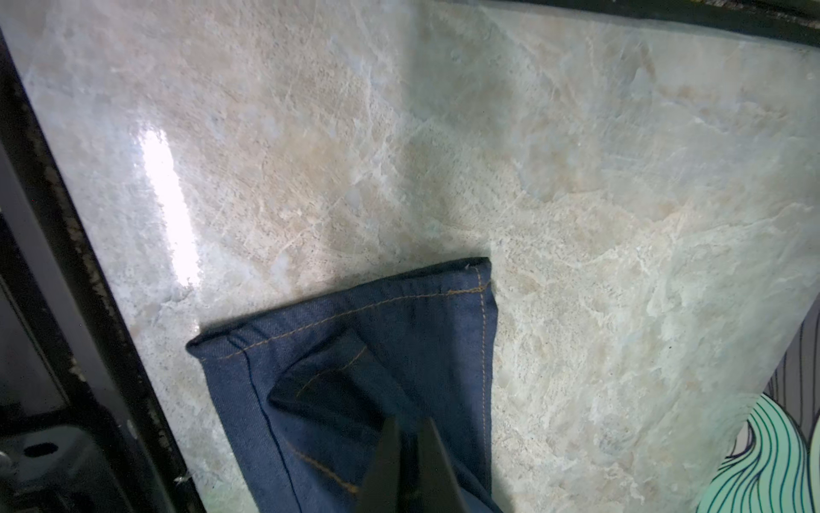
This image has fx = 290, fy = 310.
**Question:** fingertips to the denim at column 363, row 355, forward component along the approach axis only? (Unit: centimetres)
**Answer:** 5.9 centimetres

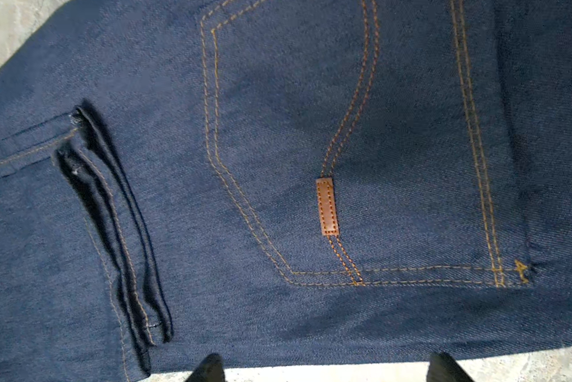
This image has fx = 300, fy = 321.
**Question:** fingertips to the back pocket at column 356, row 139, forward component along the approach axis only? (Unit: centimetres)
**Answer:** 8.4 centimetres

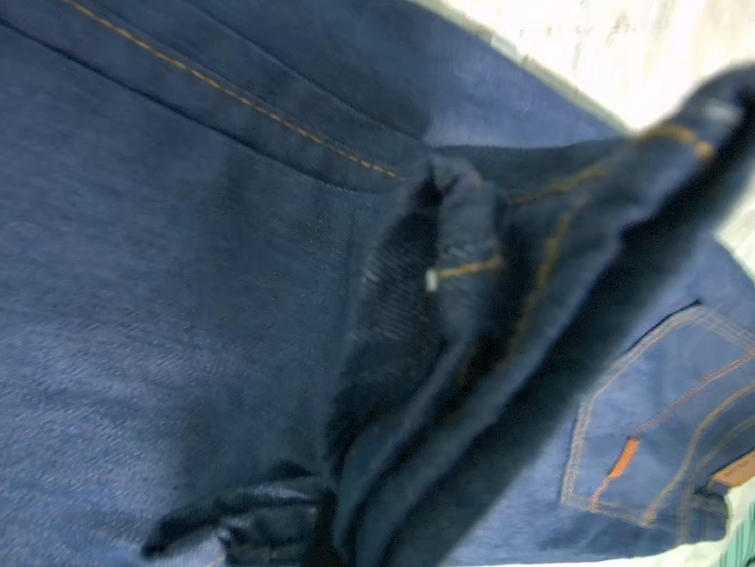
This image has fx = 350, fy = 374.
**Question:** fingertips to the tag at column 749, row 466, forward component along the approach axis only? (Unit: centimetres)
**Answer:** 15.5 centimetres

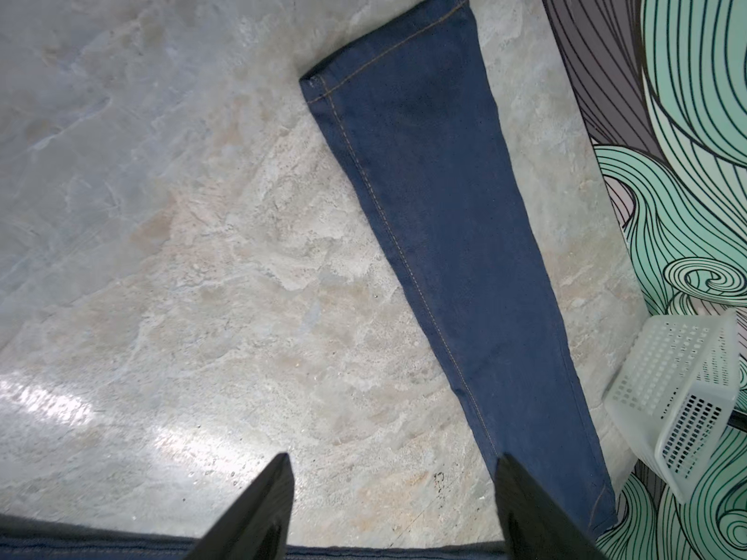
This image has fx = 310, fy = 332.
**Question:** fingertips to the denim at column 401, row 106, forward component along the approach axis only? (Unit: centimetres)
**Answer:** 22.2 centimetres

